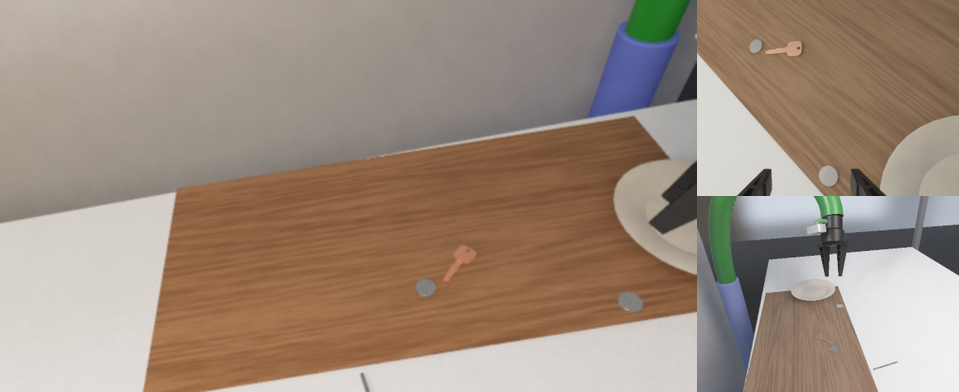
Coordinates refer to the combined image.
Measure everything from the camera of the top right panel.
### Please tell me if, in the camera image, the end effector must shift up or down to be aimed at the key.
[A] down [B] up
B

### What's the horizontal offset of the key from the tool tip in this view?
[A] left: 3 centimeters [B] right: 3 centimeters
A

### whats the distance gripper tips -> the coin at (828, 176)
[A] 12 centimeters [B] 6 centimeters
A

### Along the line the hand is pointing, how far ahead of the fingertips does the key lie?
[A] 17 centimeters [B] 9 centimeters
A

